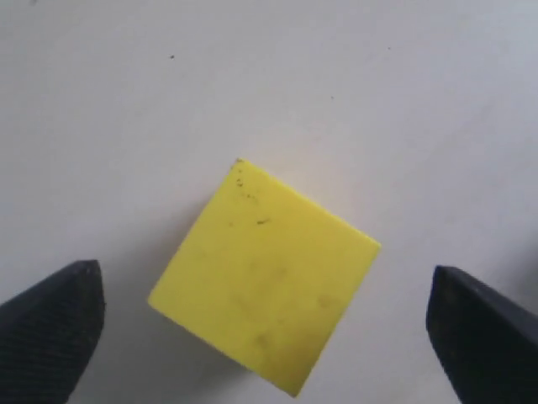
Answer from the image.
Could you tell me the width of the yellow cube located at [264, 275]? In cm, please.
5.8 cm.
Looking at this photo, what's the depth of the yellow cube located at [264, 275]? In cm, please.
14.1 cm.
